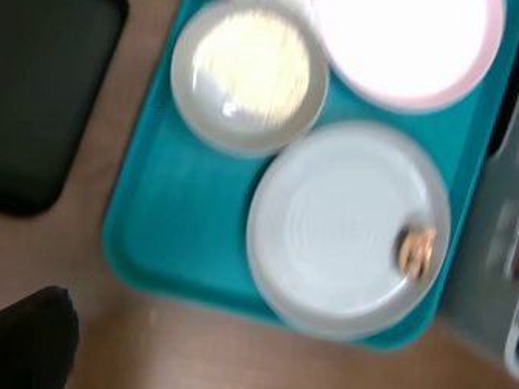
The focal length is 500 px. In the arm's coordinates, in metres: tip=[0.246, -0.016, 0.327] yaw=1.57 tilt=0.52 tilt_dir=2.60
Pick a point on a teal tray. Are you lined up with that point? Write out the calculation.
Teal tray: at (178, 212)
Spot straight below the gripper: (198, 168)
Gap right in the picture ≈ -0.016 m
Gap up in the picture ≈ -0.035 m
Picture right, in the arm's axes = (cos(yaw), sin(yaw)) = (cos(1.57), sin(1.57)) = (0.001, 1.000)
Picture up, in the arm's axes = (-sin(yaw), cos(yaw)) = (-1.000, 0.001)
Move = gap right · picture right + gap up · picture up = -0.016 · (0.001, 1.000) + (-0.035) · (-1.000, 0.001) = (0.035, -0.016) m
Target = tip + move = (0.246, -0.016) + (0.035, -0.016) = (0.281, -0.032) m
Length of the move = √(0.035² + (-0.016)²) = 0.038 m
Lined up (within 0.02 m)? 0.038 ≥ 0.02, so no
